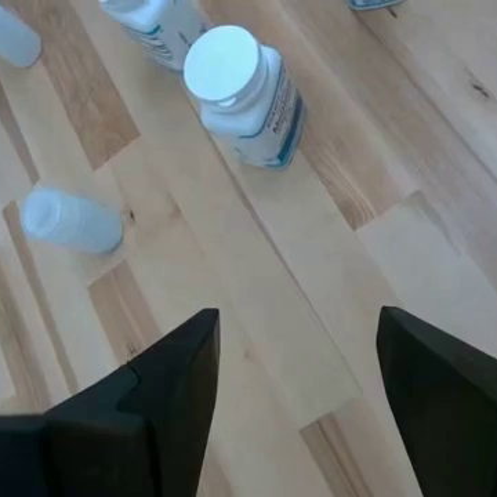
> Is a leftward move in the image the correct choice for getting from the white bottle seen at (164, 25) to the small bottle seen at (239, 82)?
no
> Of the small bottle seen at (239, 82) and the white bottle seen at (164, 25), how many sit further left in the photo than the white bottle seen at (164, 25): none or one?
none
